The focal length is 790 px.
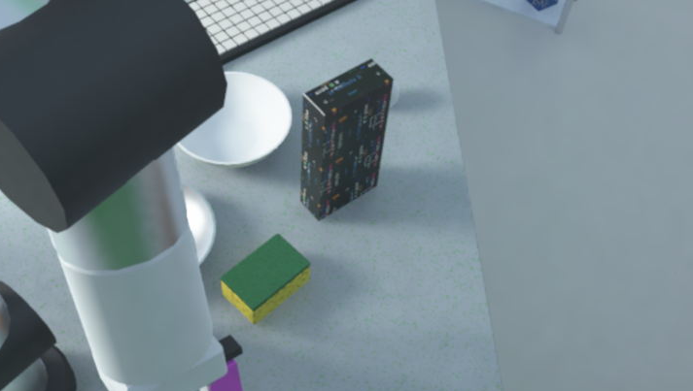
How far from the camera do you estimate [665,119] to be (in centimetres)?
198.5

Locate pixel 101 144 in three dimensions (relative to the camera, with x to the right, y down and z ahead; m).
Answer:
(-0.090, -0.019, 0.295)

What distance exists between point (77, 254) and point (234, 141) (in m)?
0.711

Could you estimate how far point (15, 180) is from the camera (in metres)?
0.314

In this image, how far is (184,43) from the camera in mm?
313

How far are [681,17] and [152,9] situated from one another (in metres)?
2.212

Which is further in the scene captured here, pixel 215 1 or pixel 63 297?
pixel 215 1

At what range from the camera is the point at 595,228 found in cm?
177.7

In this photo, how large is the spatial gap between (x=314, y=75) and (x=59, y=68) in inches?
33.61

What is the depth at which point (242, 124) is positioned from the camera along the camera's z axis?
106.3 cm

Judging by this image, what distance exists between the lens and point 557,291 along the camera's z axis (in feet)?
5.497

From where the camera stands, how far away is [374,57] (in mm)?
1157

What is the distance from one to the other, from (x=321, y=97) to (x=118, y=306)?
20.06 inches

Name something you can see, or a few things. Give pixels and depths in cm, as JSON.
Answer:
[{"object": "keyboard", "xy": [279, 1], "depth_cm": 119.0}, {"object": "box", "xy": [343, 137], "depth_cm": 87.8}, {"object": "bowl", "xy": [242, 124], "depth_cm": 106.3}, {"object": "sponge", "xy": [265, 278], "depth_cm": 88.9}]

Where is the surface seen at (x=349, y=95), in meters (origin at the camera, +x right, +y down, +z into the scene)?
(0.003, -0.106, 0.841)

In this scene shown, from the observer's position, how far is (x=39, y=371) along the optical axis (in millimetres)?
785
